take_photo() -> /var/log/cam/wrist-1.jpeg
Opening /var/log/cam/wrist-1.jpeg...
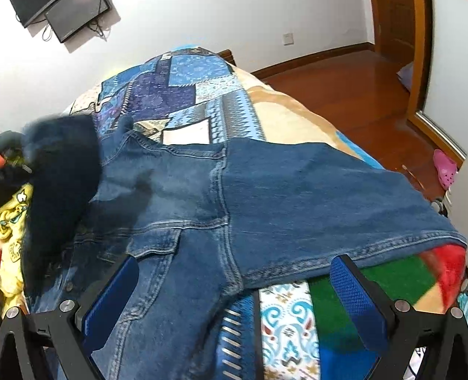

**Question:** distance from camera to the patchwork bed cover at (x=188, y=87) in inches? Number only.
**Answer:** 24.2

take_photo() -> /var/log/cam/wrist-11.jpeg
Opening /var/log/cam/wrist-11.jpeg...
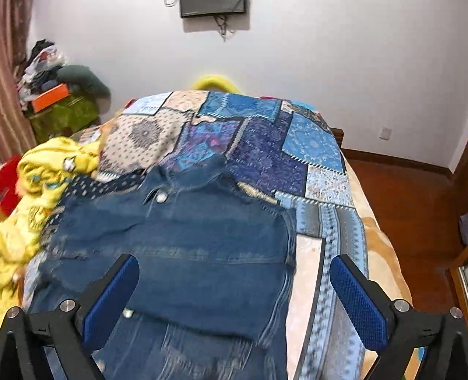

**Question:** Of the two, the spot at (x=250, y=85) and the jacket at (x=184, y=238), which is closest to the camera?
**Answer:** jacket at (x=184, y=238)

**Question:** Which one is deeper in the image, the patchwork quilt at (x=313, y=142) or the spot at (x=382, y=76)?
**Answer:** spot at (x=382, y=76)

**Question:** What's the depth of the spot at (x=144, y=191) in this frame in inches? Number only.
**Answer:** 16.6

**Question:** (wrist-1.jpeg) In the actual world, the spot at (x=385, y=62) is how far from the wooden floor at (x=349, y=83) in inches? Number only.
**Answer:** 23.2

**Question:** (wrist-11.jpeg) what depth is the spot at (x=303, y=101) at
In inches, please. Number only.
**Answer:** 54.9

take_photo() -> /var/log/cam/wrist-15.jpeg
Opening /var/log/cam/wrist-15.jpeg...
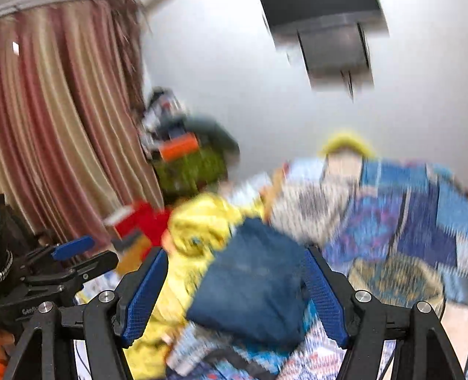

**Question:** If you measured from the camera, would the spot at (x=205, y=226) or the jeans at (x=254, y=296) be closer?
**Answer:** jeans at (x=254, y=296)

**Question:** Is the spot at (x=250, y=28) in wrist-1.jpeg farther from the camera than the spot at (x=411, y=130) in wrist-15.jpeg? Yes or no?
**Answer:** Yes.

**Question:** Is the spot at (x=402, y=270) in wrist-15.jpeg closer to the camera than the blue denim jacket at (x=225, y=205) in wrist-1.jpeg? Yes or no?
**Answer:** No.

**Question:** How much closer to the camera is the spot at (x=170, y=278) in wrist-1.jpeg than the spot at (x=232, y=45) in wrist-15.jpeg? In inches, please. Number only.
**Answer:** 48.3

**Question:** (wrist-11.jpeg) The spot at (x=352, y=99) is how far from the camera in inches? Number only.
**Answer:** 51.3

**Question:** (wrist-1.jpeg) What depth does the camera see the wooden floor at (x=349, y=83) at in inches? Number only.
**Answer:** 50.1

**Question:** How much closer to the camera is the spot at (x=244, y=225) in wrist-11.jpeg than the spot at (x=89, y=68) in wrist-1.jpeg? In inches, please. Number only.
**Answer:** 31.8

